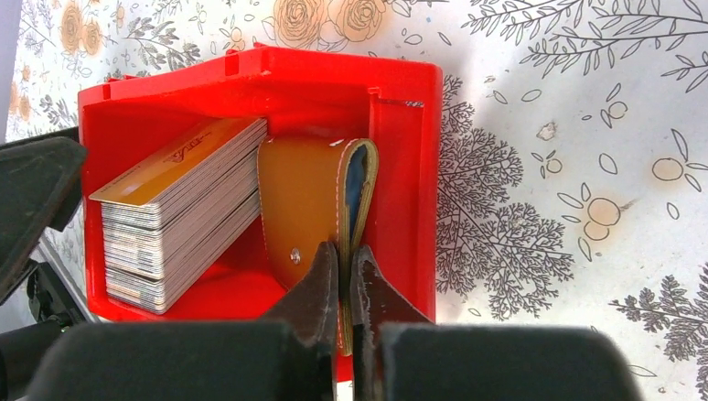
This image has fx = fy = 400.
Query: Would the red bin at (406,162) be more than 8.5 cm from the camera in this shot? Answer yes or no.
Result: Yes
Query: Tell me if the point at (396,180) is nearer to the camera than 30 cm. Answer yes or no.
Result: Yes
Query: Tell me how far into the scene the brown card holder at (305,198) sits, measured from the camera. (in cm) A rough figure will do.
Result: About 17 cm
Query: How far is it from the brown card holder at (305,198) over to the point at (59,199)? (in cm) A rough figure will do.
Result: About 11 cm
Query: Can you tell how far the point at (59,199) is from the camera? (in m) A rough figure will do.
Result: About 0.17 m
